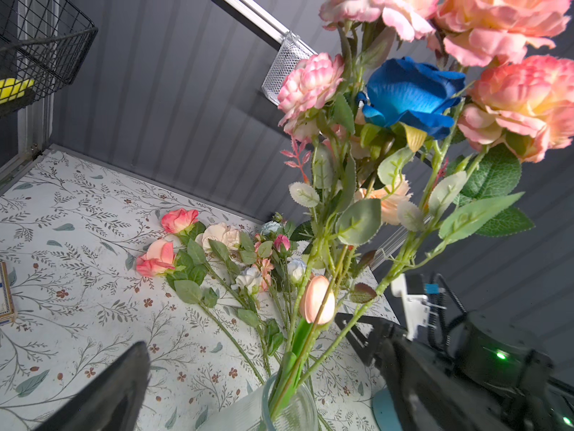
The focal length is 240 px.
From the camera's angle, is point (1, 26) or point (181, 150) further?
point (181, 150)

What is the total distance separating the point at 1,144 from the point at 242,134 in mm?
517

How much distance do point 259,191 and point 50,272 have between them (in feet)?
1.773

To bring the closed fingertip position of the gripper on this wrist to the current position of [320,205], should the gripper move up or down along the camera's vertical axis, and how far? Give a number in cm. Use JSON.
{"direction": "up", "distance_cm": 5.9}

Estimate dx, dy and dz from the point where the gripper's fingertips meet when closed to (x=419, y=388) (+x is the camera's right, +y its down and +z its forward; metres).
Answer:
(0.049, -0.001, -0.016)

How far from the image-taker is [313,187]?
0.234 metres

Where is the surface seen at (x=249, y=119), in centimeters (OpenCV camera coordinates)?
(-10.4, -24.1, 64.1)

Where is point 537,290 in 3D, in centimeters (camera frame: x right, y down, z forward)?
(64.9, 18.2, 68.5)

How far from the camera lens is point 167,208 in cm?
61.4

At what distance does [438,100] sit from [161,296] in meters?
0.494

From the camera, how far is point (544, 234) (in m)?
0.708

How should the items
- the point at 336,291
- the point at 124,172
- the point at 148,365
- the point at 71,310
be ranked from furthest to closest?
the point at 124,172
the point at 71,310
the point at 336,291
the point at 148,365

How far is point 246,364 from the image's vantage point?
458 mm

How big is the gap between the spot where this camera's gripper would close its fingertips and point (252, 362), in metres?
0.434

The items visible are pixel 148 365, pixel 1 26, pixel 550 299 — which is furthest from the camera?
pixel 550 299

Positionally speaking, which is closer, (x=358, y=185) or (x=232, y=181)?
(x=358, y=185)

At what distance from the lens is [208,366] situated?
415 mm

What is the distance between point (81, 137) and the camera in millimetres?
570

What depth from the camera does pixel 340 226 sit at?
0.205m

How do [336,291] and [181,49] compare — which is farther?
[181,49]

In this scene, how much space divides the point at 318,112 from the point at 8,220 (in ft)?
1.778

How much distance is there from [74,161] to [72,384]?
47.0cm

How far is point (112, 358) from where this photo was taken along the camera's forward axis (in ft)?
1.115

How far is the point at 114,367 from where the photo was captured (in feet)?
0.237

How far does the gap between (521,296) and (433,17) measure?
83.0 centimetres

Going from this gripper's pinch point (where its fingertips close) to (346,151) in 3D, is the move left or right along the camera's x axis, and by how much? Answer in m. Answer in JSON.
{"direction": "right", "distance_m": 0.058}

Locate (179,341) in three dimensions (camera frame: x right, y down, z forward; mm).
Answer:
(-193, 208, 414)
